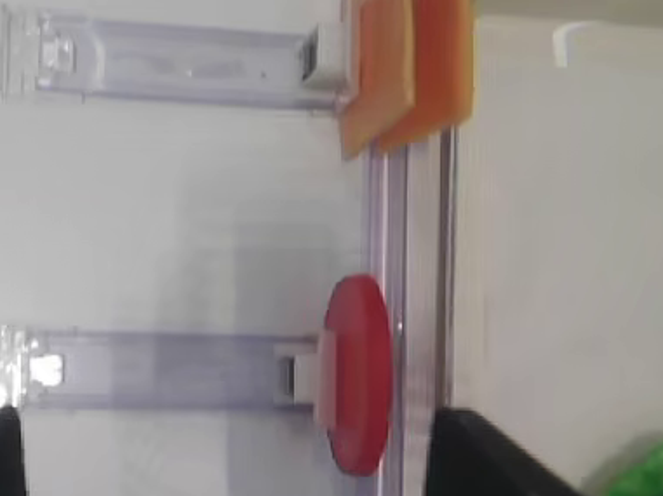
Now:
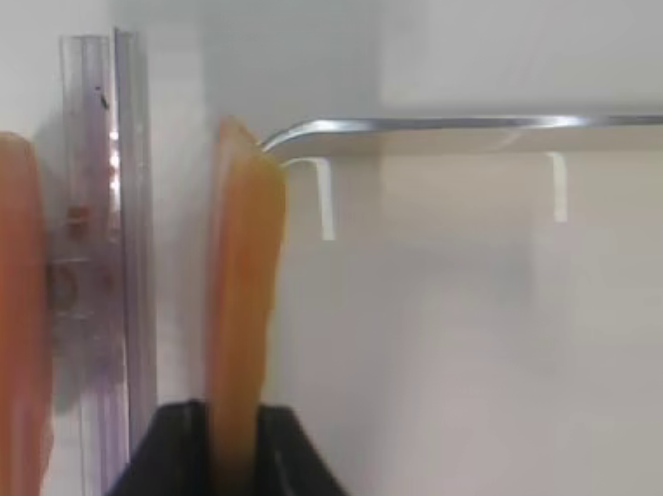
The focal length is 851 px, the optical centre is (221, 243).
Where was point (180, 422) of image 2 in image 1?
on the gripper
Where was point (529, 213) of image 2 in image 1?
[634, 59]
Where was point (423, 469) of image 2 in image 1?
[572, 219]
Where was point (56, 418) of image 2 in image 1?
[348, 158]
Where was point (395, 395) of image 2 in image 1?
[554, 168]
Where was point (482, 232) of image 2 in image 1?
[606, 68]
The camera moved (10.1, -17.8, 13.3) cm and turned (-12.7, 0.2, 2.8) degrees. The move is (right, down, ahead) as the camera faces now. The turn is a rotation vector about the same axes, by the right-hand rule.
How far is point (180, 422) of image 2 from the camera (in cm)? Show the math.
In image 1: it moves with the camera, so can't triangulate
Depth by eye: about 11.0 cm
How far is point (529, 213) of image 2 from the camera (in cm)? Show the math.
In image 1: (634, 59)
Lens distortion: small
Without the rotation = (634, 59) rotated by (12.7, -0.2, -2.8) degrees = (648, -174)
Disparity in y = -174 - 213 = -387 px
Pixels from centre = -174 - 243 = -417 px
Depth = (focal length * move down - pixels from centre * move ahead) / disparity = (851 * (-17.8) - (-417) * 13.3) / (-387) = (-15147.8 - (-5546.1)) / (-387) = -9601.7 / (-387) = 24.8 cm
